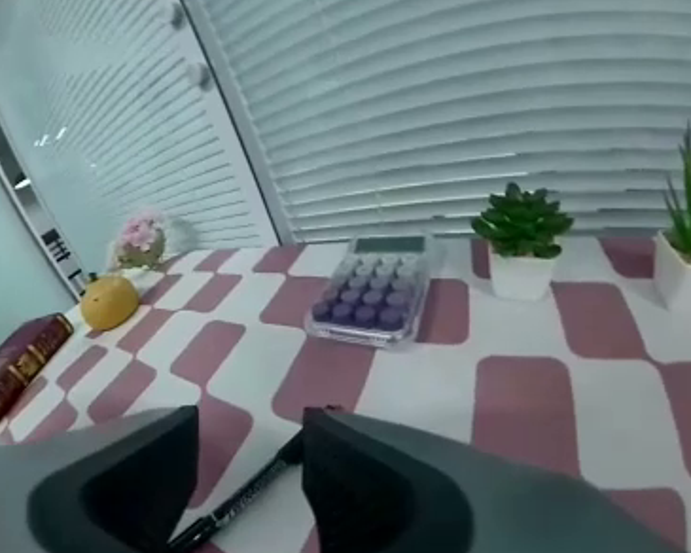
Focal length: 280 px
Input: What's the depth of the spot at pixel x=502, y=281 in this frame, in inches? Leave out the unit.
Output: 9.3
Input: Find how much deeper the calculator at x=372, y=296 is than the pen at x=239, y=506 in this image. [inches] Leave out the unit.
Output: 4.1
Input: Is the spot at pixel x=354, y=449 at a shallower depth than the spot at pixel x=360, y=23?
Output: yes
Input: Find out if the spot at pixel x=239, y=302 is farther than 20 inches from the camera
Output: no
